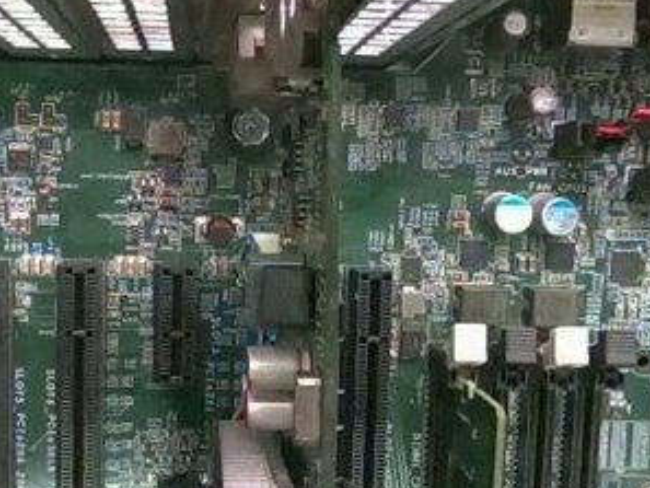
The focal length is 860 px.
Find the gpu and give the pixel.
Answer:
[279,366]

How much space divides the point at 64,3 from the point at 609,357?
124 millimetres

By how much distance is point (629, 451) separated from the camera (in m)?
0.20

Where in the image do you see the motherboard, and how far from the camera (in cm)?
(95, 182), 18.1 cm

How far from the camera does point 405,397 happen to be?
19.4 centimetres

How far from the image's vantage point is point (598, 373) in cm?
18.7

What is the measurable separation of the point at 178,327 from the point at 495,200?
7.3 centimetres

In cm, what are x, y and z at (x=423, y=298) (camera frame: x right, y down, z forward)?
(2.1, 1.2, 19.2)

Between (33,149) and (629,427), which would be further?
(629,427)

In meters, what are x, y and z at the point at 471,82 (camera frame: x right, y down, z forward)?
(0.031, -0.035, 0.192)

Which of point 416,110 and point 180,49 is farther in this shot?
point 416,110

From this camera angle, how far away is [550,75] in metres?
0.19

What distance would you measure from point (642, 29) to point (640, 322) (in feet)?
0.21

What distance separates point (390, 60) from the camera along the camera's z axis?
0.18 meters

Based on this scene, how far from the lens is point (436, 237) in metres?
0.19

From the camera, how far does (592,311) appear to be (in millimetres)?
199

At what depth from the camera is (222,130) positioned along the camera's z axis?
0.606 ft

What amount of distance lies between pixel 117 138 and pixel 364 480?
3.59 inches
